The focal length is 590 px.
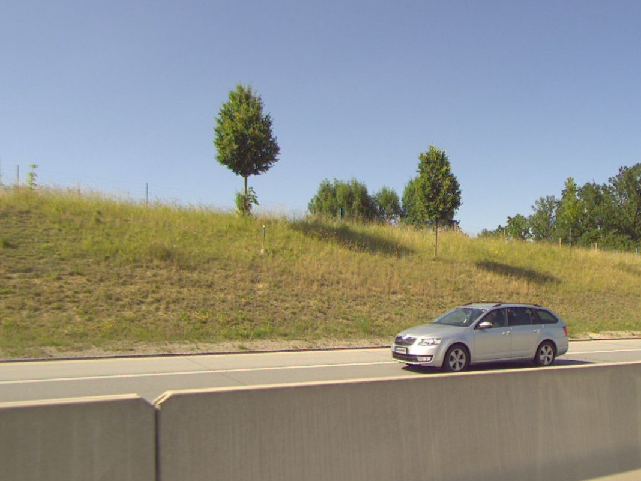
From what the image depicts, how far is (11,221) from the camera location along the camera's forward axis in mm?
23641

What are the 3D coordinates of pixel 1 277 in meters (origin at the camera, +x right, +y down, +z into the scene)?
(-9.96, 1.17, 19.61)

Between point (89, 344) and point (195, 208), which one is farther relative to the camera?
point (195, 208)

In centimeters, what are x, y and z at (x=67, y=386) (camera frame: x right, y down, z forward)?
(-415, 233, 1004)

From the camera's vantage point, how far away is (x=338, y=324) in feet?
68.7

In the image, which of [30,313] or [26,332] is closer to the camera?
[26,332]

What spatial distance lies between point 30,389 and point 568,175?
112 ft

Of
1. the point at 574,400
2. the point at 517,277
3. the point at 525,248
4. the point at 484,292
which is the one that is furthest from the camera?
the point at 525,248

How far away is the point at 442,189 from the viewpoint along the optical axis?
96.1 ft

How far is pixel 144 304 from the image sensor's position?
19837mm

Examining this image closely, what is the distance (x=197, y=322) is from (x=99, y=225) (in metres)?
7.84

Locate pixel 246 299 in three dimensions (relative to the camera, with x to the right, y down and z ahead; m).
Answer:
(-2.62, 2.07, 21.52)

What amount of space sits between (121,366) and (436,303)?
15.1 metres

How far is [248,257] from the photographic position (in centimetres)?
2466

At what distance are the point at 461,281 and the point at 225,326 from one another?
42.4 feet

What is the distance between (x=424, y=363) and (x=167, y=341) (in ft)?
25.5

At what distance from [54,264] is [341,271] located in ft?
35.4

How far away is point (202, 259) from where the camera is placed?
23.7 metres

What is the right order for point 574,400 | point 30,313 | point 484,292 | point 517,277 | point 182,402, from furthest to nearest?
point 517,277 → point 484,292 → point 30,313 → point 182,402 → point 574,400

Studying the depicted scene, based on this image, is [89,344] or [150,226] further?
[150,226]

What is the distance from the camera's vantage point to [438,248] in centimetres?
3184

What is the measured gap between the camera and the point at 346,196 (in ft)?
176

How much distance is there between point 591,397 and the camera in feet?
15.1
